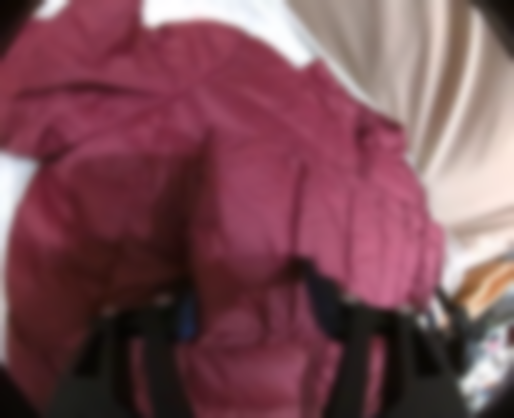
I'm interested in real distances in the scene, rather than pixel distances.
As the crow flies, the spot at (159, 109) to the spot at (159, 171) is 48 millimeters.
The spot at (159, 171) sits 110 millimeters from the camera.
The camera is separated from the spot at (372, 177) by 207 millimeters.
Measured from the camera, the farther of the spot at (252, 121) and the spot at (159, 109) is the spot at (252, 121).
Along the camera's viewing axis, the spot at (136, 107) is 105 millimeters out.
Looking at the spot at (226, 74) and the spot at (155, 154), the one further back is the spot at (226, 74).
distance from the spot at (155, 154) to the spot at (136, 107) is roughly 40 millimeters
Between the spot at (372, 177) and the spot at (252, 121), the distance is 156 millimeters.
